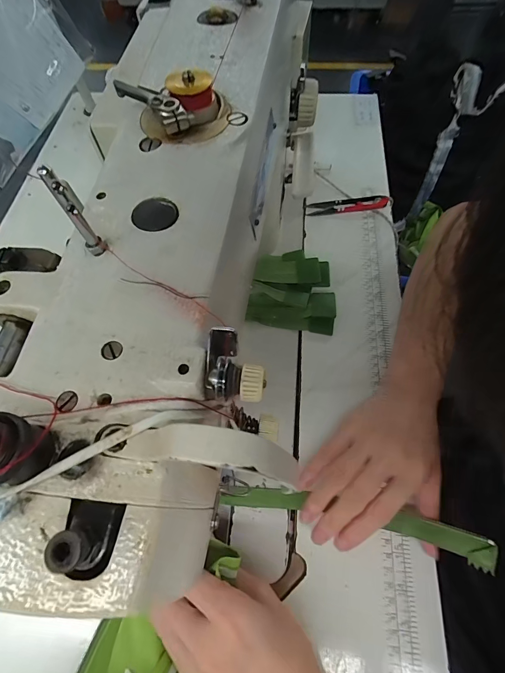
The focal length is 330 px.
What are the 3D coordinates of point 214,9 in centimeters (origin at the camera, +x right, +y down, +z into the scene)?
(-2.8, -24.1, 24.6)

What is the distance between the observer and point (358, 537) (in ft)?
0.823

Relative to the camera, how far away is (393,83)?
1.943ft

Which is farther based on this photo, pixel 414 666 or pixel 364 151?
pixel 364 151

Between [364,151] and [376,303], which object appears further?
[364,151]

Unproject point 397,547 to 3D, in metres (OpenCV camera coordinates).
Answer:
(0.121, 0.175, 0.277)

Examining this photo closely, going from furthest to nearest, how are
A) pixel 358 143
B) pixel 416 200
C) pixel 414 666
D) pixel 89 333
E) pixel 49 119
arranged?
pixel 416 200 → pixel 358 143 → pixel 49 119 → pixel 414 666 → pixel 89 333

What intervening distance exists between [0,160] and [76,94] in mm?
263

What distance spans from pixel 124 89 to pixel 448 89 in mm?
703

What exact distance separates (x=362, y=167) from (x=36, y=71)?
0.524m

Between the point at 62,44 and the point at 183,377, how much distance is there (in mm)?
603

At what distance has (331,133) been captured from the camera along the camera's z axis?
55.2 centimetres

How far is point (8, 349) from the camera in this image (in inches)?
5.72

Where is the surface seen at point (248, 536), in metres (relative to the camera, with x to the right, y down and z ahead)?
(-0.004, 0.170, 0.284)

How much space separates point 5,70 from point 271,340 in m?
0.478

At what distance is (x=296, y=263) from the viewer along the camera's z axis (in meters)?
0.394

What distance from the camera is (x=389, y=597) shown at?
10.39 inches

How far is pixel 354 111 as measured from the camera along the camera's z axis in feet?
1.779

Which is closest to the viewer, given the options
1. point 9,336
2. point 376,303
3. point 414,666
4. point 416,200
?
point 9,336

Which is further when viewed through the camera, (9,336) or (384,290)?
(384,290)

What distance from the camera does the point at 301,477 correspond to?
284mm

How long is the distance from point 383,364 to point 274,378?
0.115 m

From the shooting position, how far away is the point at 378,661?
24.5 cm
